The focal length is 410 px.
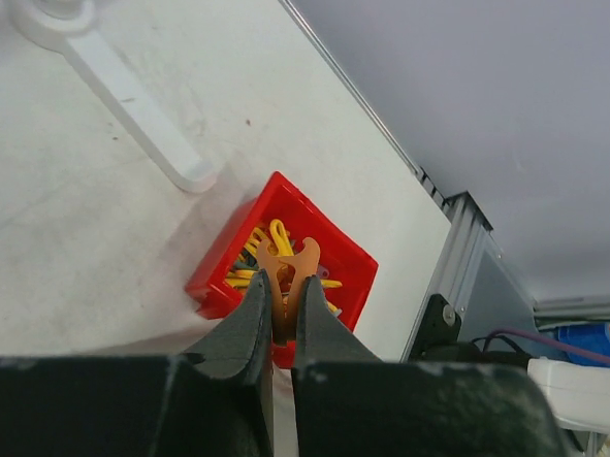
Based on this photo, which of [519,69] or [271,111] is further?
[519,69]

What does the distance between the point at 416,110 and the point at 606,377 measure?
41.4 centimetres

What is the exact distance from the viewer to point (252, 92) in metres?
0.453

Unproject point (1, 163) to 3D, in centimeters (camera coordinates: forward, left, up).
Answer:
(29.5, 22.0, 4.7)

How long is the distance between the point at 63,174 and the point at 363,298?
0.975 ft

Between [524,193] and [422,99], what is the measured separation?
0.716ft

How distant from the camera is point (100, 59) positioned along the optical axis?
0.336 m

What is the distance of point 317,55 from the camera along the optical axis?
53.3 centimetres

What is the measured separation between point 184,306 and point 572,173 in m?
0.546

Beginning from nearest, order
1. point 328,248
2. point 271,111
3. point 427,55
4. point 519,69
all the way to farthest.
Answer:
point 328,248, point 271,111, point 519,69, point 427,55

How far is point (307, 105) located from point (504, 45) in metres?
0.251

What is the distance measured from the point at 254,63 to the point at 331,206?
18.6 cm

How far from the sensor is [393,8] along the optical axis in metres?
0.521

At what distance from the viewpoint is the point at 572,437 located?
2.343 feet

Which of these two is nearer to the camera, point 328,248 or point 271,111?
point 328,248

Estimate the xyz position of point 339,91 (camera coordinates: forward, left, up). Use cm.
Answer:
(54.3, -4.6, 18.3)

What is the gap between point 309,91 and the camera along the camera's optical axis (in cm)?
50.8

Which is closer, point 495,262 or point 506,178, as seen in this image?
point 506,178

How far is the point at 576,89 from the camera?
487 mm

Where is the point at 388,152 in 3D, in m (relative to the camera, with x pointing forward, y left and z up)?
(0.580, -0.120, 0.109)

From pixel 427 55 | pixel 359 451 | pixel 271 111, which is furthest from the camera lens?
pixel 427 55

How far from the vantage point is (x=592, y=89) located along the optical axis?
1.570 ft

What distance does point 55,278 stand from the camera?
29.9 centimetres
